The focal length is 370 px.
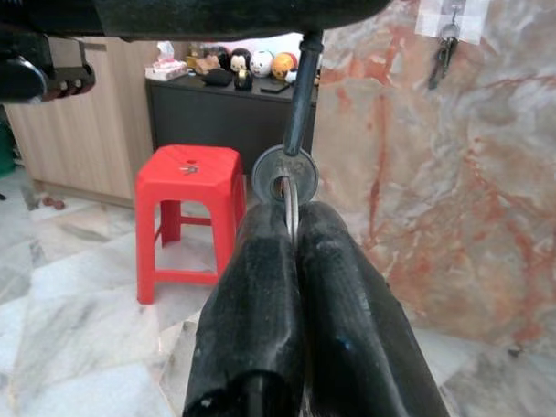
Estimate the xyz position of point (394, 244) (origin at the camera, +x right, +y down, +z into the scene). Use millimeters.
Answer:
(254, 77, 804)

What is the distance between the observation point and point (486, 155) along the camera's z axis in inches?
26.79

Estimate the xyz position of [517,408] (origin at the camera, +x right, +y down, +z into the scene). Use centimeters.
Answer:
(61.2, 51.2, 96.0)

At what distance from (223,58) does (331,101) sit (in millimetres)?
1116

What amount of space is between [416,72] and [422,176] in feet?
0.646

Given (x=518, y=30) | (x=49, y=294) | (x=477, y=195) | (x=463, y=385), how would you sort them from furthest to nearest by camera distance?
(x=49, y=294), (x=463, y=385), (x=477, y=195), (x=518, y=30)

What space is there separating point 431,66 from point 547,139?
9.50 inches

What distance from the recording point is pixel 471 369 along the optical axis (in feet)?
3.450

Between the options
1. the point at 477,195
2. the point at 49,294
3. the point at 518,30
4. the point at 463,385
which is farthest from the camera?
the point at 49,294

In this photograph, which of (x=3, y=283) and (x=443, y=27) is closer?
(x=443, y=27)

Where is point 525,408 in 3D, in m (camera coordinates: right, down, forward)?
(0.633, 0.512, 0.961)

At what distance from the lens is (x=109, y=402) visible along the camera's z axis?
3.039 feet

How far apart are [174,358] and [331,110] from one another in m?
0.795

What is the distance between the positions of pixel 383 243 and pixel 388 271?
70 millimetres

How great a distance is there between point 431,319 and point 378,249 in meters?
0.217

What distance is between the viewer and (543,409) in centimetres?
96.3

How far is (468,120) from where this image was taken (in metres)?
0.663

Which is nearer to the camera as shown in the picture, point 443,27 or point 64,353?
point 443,27

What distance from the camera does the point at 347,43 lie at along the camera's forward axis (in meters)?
0.663

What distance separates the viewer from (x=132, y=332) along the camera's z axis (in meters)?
1.093

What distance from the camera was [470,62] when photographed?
24.61 inches

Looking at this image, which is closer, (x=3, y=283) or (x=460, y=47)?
(x=460, y=47)

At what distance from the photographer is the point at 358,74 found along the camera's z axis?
0.680 meters
